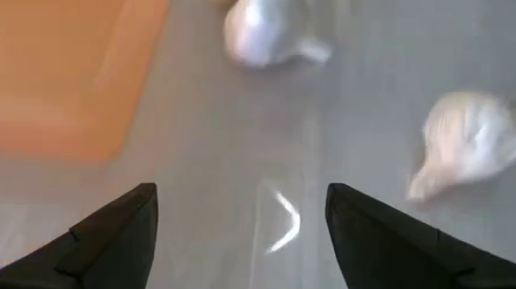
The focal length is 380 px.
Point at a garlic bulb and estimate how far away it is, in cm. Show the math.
Pixel: (475, 134)
Opposite edges: (444, 96), (474, 181)
Apparent size = sqrt((474 - 444)^2 + (181 - 96)^2) = 90 px
Physical size ≈ 4.4 cm
Distance from the camera = focal length * physical size / apparent size = 380 * 4.4 / 90 = 18.6 cm
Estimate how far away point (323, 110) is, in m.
0.234
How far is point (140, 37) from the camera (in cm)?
24.6
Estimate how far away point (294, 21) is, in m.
0.229
